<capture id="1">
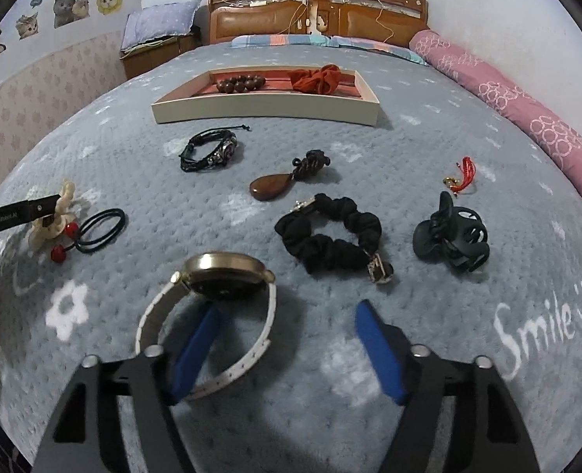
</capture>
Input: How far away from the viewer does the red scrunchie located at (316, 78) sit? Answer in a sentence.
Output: Along the camera's viewing axis, the red scrunchie located at (316, 78) is 33.3 cm out.
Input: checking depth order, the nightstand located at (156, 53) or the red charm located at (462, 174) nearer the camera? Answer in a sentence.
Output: Of the nightstand located at (156, 53) and the red charm located at (462, 174), the lower depth value goes to the red charm.
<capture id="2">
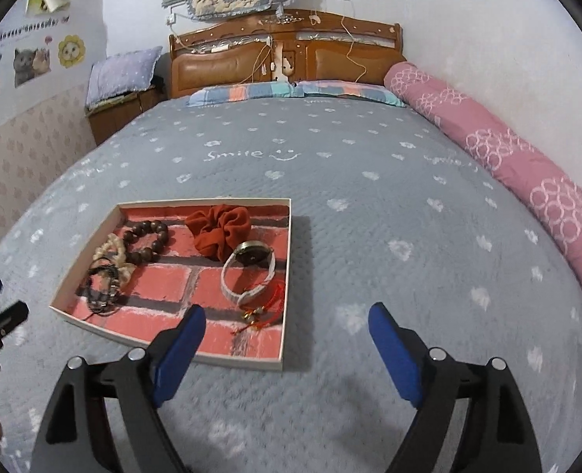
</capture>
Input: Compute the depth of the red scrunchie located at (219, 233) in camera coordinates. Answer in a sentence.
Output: The estimated depth of the red scrunchie located at (219, 233) from the camera is 29.4 cm.
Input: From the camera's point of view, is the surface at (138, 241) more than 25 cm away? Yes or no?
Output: yes
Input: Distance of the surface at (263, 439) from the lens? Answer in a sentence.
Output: From where the picture was taken, the surface at (263, 439) is about 15.4 cm away.
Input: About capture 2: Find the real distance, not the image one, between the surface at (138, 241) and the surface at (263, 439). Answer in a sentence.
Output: The estimated distance from the surface at (263, 439) to the surface at (138, 241) is 33.3 cm.
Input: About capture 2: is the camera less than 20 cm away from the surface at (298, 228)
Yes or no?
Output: no
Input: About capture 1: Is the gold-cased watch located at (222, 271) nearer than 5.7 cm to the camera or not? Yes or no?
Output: no
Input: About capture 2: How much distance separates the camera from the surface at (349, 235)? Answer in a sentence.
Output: The z-distance from the camera to the surface at (349, 235) is 34.6 cm.
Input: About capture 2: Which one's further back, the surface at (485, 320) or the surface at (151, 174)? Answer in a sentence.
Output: Of the surface at (485, 320) and the surface at (151, 174), the more distant from the viewpoint is the surface at (151, 174).
